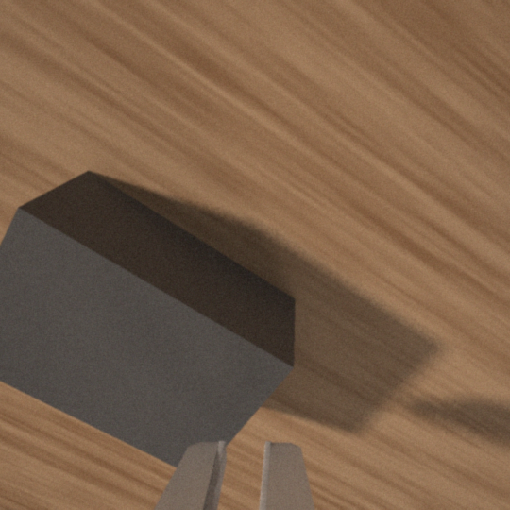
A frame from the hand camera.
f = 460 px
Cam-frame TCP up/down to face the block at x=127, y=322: up
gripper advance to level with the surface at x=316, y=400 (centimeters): 3.7
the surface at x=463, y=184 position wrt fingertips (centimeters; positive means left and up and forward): -5.0, +4.9, +3.2
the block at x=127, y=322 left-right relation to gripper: left
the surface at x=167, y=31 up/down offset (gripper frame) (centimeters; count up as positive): +8.1
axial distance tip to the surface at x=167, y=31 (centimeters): 3.1
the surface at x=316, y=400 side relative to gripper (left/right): right
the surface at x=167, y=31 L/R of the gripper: left
